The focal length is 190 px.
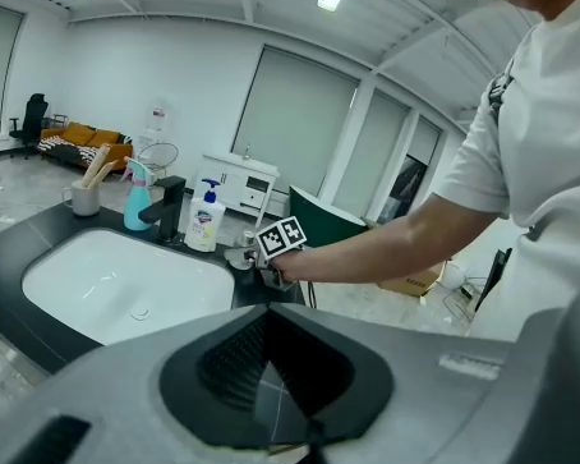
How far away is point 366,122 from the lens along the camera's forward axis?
2.830 m

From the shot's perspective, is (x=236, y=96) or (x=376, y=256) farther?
(x=236, y=96)

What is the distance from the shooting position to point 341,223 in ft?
8.385

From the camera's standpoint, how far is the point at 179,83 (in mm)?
2109

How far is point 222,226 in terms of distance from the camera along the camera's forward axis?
228.4 cm

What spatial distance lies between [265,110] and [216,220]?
2.747 m

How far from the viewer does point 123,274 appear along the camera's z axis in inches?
13.09

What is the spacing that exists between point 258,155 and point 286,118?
2.363 feet

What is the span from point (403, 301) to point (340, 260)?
8.228ft

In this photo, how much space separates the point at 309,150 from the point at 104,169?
9.504 feet

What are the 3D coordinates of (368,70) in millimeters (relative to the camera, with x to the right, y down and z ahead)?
(1324, -2456, 2383)

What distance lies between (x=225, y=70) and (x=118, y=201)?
237.7cm

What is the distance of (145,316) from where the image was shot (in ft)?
0.934

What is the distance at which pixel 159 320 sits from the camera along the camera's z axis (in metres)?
0.294

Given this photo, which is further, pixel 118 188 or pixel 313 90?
pixel 313 90

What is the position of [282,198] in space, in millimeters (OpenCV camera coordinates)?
(-107, -533, 3063)

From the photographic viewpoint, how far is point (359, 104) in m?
2.567

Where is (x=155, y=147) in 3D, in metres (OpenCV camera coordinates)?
(-1.927, -1.212, 2.206)

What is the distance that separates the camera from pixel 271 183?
2406 millimetres

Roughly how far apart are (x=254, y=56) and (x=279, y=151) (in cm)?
150.5
